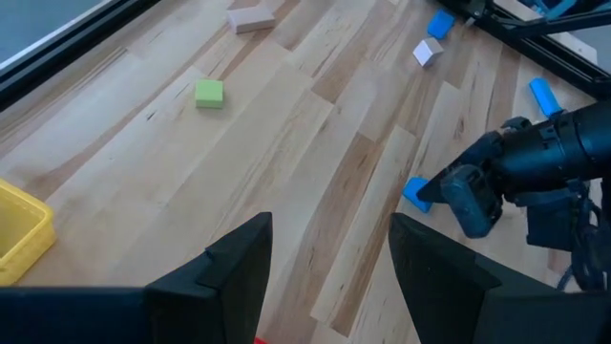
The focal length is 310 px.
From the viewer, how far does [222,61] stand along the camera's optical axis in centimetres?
40.4

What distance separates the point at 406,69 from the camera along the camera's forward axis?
0.500 meters

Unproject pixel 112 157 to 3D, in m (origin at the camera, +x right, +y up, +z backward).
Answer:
(-0.201, 0.018, -0.316)

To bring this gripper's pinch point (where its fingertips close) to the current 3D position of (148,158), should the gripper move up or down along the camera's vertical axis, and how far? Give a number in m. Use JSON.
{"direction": "up", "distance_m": 0.037}

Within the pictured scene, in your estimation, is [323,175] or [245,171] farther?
[323,175]

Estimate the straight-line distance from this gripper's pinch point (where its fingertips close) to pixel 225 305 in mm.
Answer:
57

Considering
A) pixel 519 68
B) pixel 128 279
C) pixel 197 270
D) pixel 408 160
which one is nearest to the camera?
pixel 197 270

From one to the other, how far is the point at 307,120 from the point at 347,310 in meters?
0.230

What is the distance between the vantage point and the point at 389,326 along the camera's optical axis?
12.75 inches

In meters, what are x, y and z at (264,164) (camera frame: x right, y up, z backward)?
(-0.050, 0.012, -0.361)

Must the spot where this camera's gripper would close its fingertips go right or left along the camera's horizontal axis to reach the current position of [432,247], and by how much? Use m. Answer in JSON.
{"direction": "right", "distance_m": 0.022}

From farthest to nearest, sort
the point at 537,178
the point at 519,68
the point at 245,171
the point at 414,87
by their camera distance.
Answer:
1. the point at 519,68
2. the point at 414,87
3. the point at 245,171
4. the point at 537,178

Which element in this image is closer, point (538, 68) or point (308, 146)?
point (308, 146)

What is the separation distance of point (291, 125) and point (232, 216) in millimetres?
139

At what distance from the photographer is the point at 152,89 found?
35.9 cm

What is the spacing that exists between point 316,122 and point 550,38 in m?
0.570

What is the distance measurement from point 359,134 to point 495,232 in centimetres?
22.4

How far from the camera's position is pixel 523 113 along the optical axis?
1.767ft

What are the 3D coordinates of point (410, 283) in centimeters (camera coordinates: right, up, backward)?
(3.0, -3.2, -9.0)

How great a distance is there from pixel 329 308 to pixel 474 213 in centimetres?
16.7

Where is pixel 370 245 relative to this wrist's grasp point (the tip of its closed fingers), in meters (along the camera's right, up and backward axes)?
(0.062, -0.062, -0.246)

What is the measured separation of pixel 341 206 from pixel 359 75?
8.42 inches

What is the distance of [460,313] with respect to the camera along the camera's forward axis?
6.7cm

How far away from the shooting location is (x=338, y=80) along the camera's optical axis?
0.447 meters

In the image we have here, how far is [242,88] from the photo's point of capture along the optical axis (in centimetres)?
39.5

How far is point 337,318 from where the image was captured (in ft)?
1.026

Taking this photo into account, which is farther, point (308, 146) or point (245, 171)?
point (308, 146)
